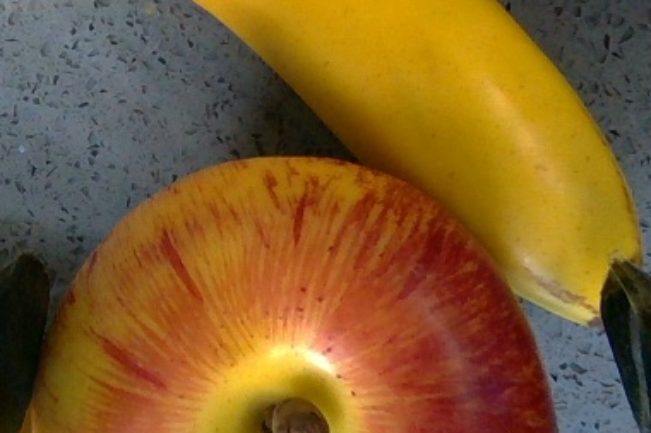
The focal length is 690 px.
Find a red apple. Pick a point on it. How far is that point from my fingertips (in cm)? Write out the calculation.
Where the fingertips would meet: pixel (314, 281), depth ≈ 10.2 cm
Red apple: pixel (288, 349), depth ≈ 8.3 cm
Forward = object depth − fingertip depth = 8.3 − 10.2 = -1.9 cm
Right of the fingertips ≈ -0.5 cm
Down from the fingertips ≈ 0.5 cm
Straight-line distance = √(forward² + right² + down²) = √((-1.9)² + (-0.5)² + 0.5²) = 2.0 cm
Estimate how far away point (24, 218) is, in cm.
15.8
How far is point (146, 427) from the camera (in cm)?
8.2
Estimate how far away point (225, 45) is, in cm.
16.1
